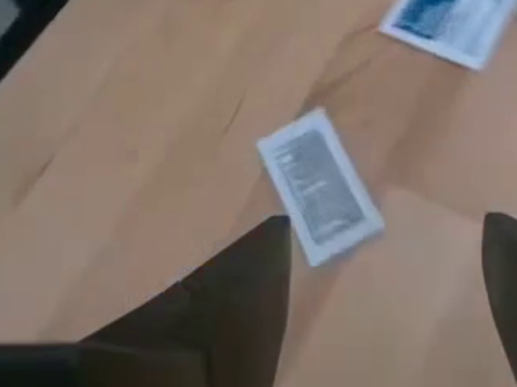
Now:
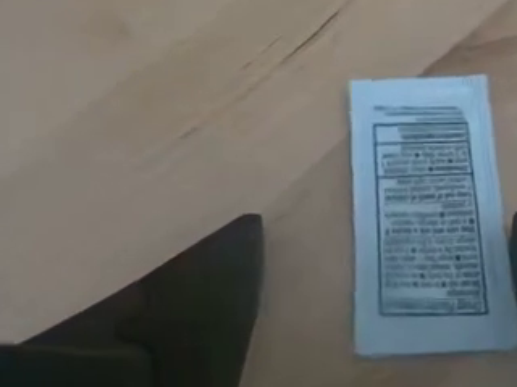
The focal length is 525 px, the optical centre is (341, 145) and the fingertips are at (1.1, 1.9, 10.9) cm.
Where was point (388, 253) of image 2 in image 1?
[308, 215]
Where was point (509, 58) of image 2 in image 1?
[337, 90]
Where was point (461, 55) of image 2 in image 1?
[312, 99]
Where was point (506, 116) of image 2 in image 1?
[341, 122]
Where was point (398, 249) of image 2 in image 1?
[312, 210]
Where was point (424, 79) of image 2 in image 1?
[294, 123]
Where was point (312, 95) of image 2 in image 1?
[238, 156]
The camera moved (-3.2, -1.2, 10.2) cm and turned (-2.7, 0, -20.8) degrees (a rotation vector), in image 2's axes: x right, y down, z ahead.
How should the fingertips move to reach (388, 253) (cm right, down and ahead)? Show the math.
Same point in image 1: (308, 215)
Lens distortion: small
With the camera's turn undone = (308, 215) rotated by (2.7, 0, 20.8) degrees = (290, 174)
Disparity in x = 290 − 388 = -98 px
Pixels from centre = 290 − 341 = -51 px
Depth = (focal length × move right − pixels from centre × move ahead) / disparity = (525 × (-3.2) − (-51) × 10.2) / (-98) = (-1680 − (-520.2)) / (-98) = -1159.8 / (-98) = 11.8 cm
Right of the camera = (x − centre x) × depth / focal length = (388 − 341) × 11.8 / 525 = 1.1 cm
Down from the camera = (y − centre y) × depth / focal length = (253 − 145) × 11.8 / 525 = 2.4 cm
From the fingertips = (right, down, depth) − fingertips = (1.1, 2.4, 11.8) − (1.1, 1.9, 10.9) = (0.0, 0.5, 0.9) cm
Would the fingertips close on that exact spot? maybe
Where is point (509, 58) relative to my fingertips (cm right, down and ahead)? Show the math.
Same point in image 1: (337, 90)
Lens distortion: small
With the camera's turn undone = (337, 90) rotated by (2.7, 0, 20.8) degrees = (361, 68)
Disparity in x = 361 − 509 = -148 px
Pixels from centre = 361 − 341 = 20 px
Depth = (focal length × move right − pixels from centre × move ahead) / disparity = (525 × (-3.2) − 20 × 10.2) / (-148) = (-1680 − 204) / (-148) = -1884 / (-148) = 12.7 cm
Right of the camera = (x − centre x) × depth / focal length = (509 − 341) × 12.7 / 525 = 4.1 cm
Down from the camera = (y − centre y) × depth / focal length = (58 − 145) × 12.7 / 525 = -2.1 cm
From the fingertips = (right, down, depth) − fingertips = (4.1, -2.1, 12.7) − (1.1, 1.9, 10.9) = (3.0, -4.0, 1.8) cm
Would the fingertips close on that exact spot? no
